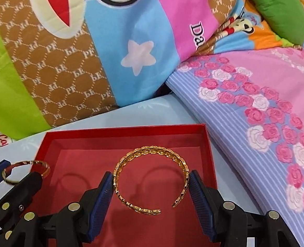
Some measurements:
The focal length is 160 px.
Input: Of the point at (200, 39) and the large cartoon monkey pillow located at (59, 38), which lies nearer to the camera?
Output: The large cartoon monkey pillow located at (59, 38), I think.
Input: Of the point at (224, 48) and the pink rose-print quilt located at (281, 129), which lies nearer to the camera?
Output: The pink rose-print quilt located at (281, 129), I think.
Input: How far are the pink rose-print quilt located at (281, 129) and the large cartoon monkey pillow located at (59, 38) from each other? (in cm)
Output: It comes to 34.3 cm.
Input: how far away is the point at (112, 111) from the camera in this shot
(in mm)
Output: Roughly 289 mm.
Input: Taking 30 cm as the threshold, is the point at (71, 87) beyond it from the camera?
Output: No
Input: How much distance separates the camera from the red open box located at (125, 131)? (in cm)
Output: It's 20.6 cm away.
